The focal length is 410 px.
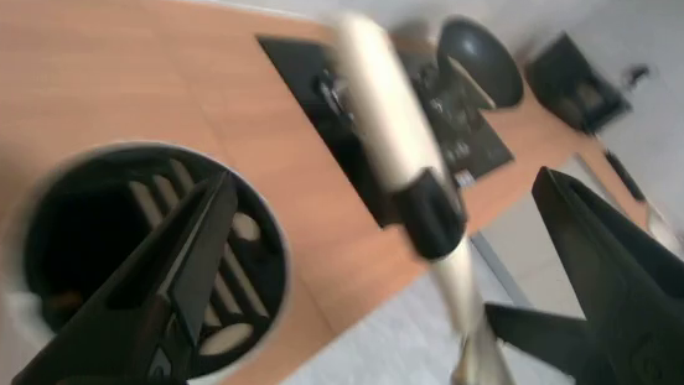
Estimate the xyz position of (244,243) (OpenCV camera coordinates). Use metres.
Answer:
(-0.057, 0.030, 0.237)

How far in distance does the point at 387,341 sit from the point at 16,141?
4.757ft

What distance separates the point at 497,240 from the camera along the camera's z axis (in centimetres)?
201.0

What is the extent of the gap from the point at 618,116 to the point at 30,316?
1.874 meters

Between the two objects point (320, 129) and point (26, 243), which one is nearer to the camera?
point (26, 243)

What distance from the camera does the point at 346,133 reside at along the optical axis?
2.399 ft

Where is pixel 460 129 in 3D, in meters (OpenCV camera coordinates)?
(0.258, -0.138, 0.869)

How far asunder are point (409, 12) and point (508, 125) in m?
0.451

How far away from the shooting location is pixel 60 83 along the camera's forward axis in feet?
1.430

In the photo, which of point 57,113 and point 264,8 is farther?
point 264,8

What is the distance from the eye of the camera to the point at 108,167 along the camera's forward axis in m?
0.207

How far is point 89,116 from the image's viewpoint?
1.433 feet

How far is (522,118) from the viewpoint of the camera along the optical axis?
1.314 meters

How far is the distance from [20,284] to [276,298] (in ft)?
0.381

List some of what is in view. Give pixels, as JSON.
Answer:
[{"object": "black band", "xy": [430, 209]}]

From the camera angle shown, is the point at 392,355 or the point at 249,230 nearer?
the point at 249,230

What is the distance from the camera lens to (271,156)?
57.9 centimetres

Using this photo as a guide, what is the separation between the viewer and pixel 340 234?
1.903 feet
